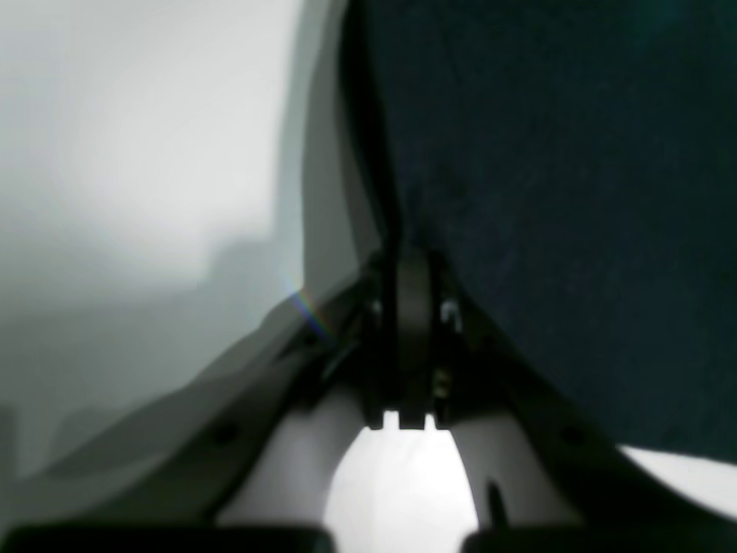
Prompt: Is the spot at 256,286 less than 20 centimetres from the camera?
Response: yes

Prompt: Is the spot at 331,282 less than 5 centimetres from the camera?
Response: no

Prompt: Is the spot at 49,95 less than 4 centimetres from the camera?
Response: no

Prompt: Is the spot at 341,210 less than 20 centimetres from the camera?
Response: yes

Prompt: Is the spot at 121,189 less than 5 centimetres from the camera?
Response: no

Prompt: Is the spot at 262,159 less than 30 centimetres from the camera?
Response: yes

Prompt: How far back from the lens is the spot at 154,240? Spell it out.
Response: eleven centimetres

